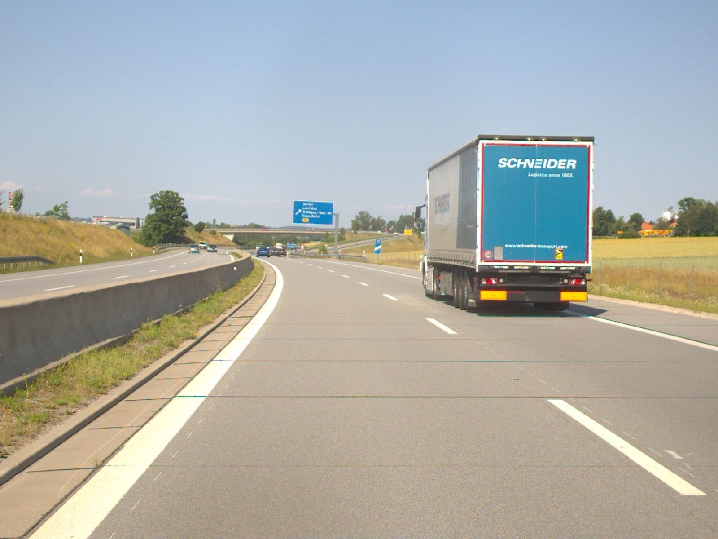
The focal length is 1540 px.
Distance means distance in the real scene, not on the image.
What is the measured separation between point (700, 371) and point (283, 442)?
8729 millimetres

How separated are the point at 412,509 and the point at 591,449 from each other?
10.1 feet

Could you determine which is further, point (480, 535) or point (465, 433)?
point (465, 433)

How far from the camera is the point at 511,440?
12147mm

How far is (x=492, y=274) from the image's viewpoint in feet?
114

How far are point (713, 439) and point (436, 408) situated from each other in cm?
303

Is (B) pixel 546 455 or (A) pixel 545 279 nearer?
(B) pixel 546 455

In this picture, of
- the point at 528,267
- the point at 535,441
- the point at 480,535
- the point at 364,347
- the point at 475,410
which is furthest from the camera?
the point at 528,267

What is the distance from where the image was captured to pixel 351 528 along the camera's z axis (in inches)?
329

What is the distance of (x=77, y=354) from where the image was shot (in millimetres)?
17795

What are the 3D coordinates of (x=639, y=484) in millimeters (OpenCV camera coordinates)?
(1820, 1381, 9976)

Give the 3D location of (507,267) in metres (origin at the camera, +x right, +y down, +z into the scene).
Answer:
(3.15, -0.03, 32.54)

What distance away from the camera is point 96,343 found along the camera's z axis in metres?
19.5

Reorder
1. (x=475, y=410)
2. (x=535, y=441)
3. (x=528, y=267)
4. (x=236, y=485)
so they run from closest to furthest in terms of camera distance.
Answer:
(x=236, y=485) < (x=535, y=441) < (x=475, y=410) < (x=528, y=267)

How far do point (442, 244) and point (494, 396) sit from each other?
3063cm

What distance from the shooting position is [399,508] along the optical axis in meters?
8.99

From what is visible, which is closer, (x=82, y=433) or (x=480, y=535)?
(x=480, y=535)

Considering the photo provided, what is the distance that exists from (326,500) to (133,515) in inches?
48.8

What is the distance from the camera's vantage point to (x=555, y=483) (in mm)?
9976

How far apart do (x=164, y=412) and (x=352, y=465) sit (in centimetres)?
409

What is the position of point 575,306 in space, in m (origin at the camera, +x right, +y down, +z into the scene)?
(4.88, 0.83, 34.79)

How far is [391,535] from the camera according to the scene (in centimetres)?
815

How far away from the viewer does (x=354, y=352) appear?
22.1 meters
